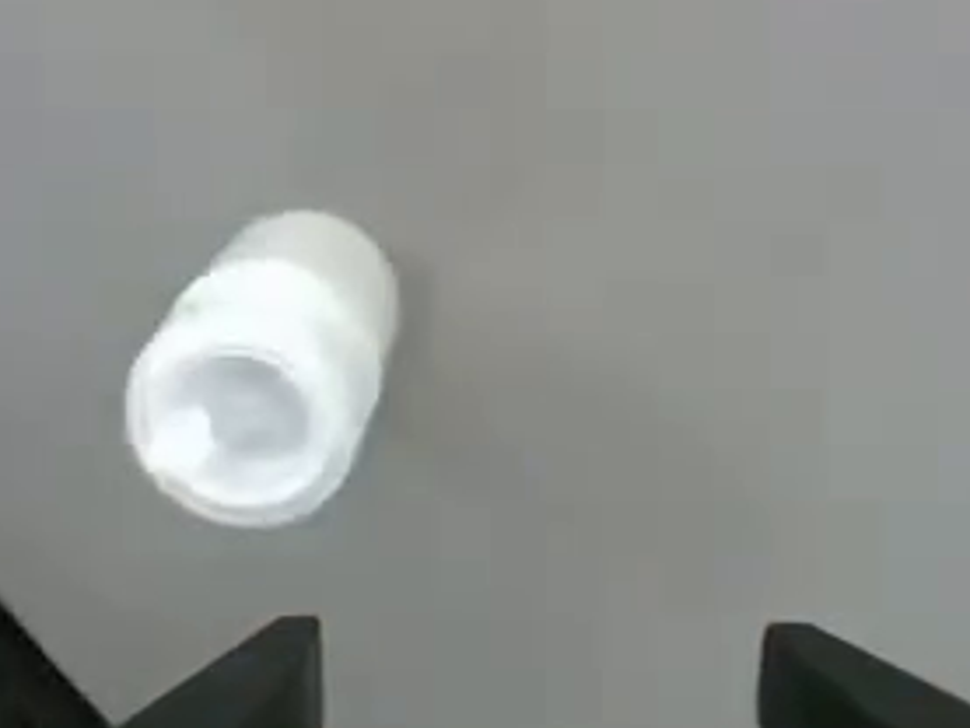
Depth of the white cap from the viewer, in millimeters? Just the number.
144
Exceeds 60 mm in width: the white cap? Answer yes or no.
no
